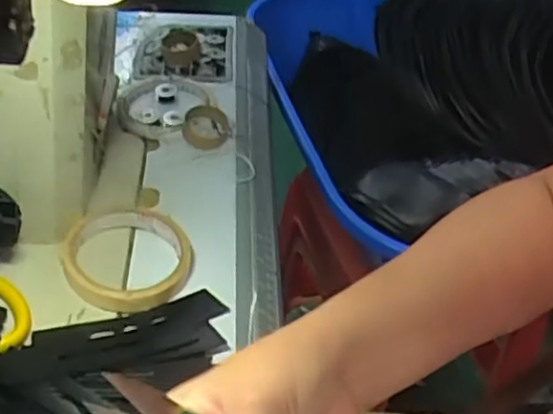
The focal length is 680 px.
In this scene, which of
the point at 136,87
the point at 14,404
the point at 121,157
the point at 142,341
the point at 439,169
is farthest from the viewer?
the point at 439,169

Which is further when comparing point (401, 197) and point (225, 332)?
point (401, 197)

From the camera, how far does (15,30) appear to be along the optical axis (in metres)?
0.149

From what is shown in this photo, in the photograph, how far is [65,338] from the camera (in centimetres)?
44.6

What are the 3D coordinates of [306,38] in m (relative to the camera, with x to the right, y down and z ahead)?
(0.048, -0.272, 1.104)

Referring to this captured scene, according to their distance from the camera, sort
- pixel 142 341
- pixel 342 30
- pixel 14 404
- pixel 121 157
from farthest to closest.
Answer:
pixel 342 30 → pixel 121 157 → pixel 142 341 → pixel 14 404

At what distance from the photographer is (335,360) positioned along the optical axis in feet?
1.000

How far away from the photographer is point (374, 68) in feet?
3.223

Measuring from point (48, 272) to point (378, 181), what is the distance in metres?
0.382

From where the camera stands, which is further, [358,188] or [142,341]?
[358,188]

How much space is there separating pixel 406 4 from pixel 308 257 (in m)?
0.403

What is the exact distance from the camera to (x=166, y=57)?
711 millimetres

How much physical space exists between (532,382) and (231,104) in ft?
1.201

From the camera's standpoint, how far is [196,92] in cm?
68.3

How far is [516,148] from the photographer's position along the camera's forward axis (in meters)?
0.765

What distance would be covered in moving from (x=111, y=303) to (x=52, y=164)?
0.339 feet

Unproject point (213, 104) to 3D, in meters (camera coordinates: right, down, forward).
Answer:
(-0.061, -0.099, 0.657)

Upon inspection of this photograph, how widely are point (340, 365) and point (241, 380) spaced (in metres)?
0.047

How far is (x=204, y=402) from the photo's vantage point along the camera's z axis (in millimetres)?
284

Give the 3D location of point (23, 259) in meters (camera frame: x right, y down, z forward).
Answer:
(-0.182, 0.038, 0.491)

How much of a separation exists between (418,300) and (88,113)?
297mm

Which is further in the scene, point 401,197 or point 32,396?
point 401,197

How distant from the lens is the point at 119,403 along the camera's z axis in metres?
0.415
